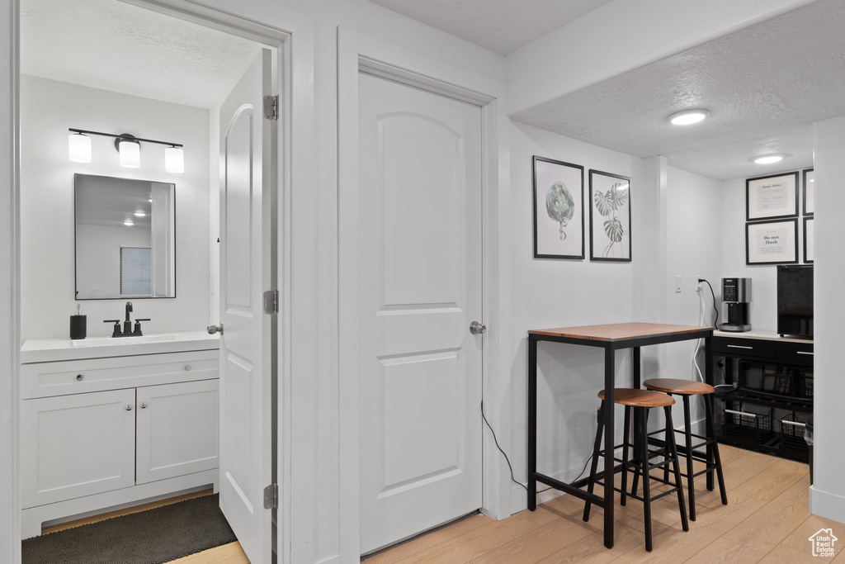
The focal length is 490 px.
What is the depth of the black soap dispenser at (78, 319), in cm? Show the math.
Endpoints: (78, 304), (77, 339)
Physical size: about 20.1 cm
Size in the image = sqrt((78 - 77)^2 + (339 - 304)^2) = 35 px
Depth = focal length * physical size / size in the image = 490 * 20.1 / 35 = 281.4 cm
